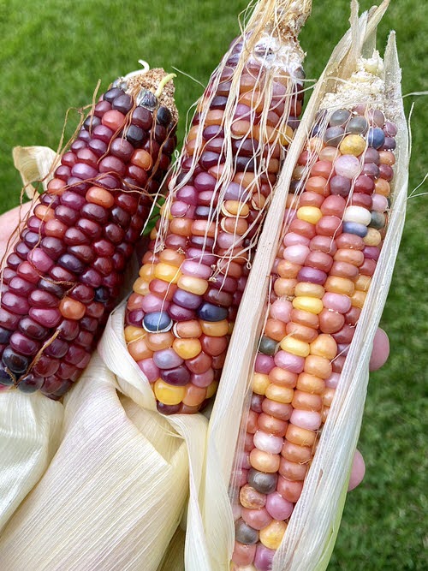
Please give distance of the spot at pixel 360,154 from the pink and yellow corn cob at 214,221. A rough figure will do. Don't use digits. two inches
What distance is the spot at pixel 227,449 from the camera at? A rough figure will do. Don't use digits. nine inches
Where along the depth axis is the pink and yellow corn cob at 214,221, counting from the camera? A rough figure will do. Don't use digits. nine inches
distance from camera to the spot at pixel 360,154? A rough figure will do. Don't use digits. nine inches
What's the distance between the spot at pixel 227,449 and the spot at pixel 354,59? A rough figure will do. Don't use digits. five inches
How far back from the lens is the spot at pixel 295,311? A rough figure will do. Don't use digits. nine inches
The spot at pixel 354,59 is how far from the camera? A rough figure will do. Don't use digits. ten inches
